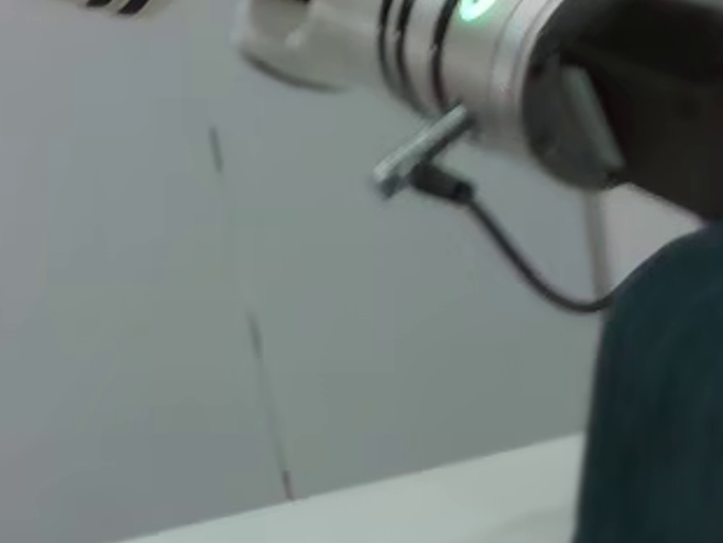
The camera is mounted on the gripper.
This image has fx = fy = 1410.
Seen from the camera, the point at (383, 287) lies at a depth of 5ft.
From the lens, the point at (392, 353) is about 5ft away.
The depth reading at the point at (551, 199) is 5ft.
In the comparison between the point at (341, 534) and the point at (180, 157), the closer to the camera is the point at (341, 534).
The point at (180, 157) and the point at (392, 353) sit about 1ft from each other.
